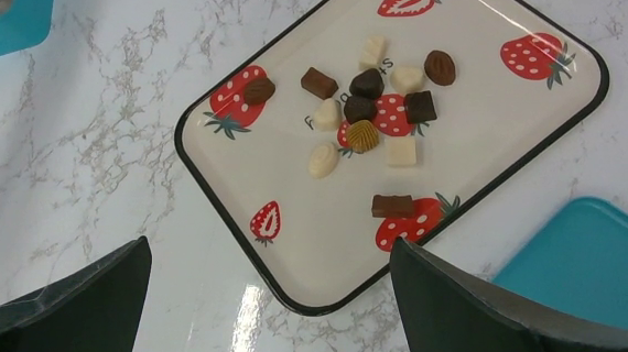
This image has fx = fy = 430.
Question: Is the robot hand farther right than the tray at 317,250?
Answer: No

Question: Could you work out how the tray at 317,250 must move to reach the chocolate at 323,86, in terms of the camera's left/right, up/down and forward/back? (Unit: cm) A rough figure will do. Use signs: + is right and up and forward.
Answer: 1, 16, 4

